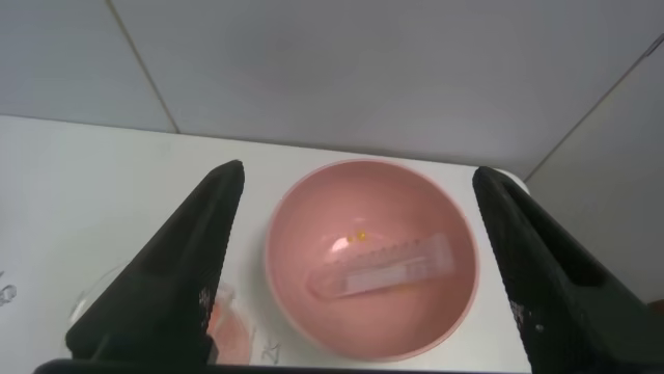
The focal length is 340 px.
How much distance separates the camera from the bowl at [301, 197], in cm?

Approximately 26.5 cm.

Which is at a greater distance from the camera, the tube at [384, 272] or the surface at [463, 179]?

The surface at [463, 179] is deeper.

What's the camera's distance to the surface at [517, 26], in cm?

23.7 cm, roughly.

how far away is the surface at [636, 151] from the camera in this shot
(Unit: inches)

About 12.4 in from the camera.

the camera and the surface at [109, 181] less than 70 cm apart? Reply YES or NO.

YES

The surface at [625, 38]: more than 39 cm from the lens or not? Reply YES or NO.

NO

